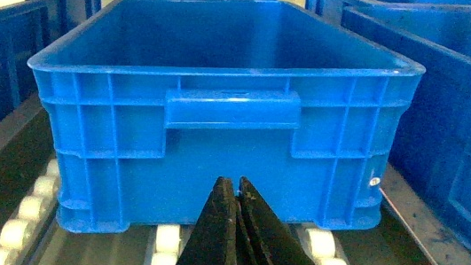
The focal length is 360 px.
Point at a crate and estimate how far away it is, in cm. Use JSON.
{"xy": [169, 96], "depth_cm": 26.7}
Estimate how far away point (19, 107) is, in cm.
53.8
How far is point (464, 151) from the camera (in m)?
0.325
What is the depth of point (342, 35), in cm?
41.5
